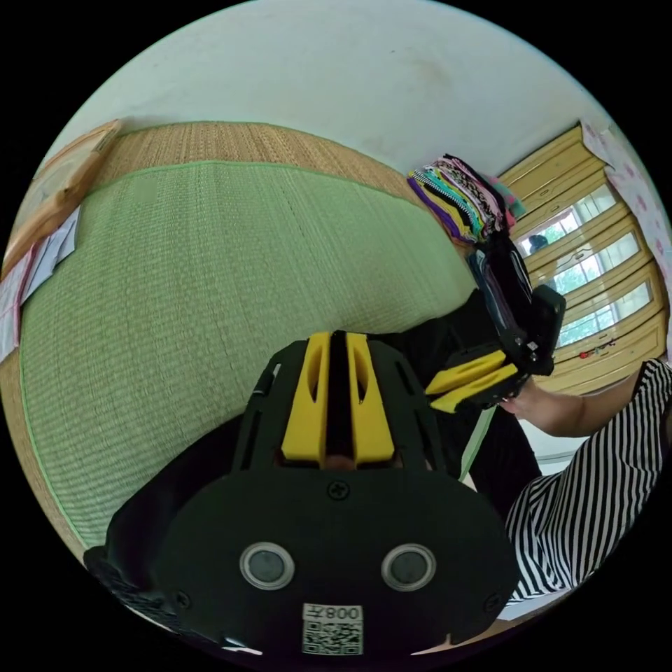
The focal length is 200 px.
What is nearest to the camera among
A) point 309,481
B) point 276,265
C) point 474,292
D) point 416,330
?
point 309,481

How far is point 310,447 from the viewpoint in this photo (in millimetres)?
63

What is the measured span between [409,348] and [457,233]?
739mm

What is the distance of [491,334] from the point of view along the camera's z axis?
58.9 cm

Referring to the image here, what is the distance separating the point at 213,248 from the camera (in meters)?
0.198

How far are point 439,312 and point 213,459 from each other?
0.489 metres

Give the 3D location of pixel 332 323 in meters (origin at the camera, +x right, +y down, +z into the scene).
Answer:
(-0.009, -0.026, 0.260)

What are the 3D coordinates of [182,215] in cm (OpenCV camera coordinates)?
(-21.3, -17.4, 18.1)

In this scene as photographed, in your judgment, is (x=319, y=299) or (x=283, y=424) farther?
(x=319, y=299)

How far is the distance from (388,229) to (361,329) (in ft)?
1.021

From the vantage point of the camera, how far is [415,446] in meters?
0.062

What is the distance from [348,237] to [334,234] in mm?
29

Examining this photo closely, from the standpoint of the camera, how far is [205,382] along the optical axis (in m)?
0.161

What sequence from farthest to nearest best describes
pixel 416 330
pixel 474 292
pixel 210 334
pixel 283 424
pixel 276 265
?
1. pixel 474 292
2. pixel 416 330
3. pixel 276 265
4. pixel 210 334
5. pixel 283 424

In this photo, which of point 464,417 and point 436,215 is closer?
point 464,417

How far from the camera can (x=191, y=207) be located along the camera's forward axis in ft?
0.622

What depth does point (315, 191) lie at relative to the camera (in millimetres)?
332

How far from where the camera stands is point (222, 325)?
0.185 m

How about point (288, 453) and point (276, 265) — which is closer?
point (288, 453)

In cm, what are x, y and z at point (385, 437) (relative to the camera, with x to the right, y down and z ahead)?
(1.7, 3.4, 6.6)

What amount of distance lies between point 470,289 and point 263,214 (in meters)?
0.732

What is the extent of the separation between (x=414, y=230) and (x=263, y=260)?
0.493 m

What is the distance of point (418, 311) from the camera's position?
37.9 cm
